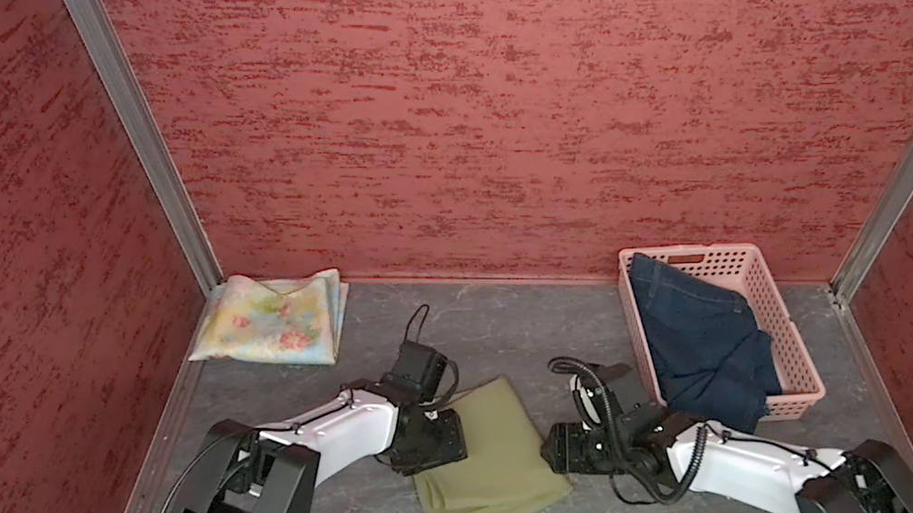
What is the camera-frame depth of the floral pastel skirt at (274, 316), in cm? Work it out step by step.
Edges: (203, 316), (346, 316)
True size ≈ 23.9 cm
Size in the image = 346 − 203 = 143 px
Focal length ≈ 660 px
Depth = focal length × true size / size in the image = 660 × 23.9 / 143 = 110.3 cm
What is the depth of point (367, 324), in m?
1.180
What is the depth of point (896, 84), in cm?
97.4
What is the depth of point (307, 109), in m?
1.000
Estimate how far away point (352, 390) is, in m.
0.709
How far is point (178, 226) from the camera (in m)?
1.147
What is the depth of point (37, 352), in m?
0.800
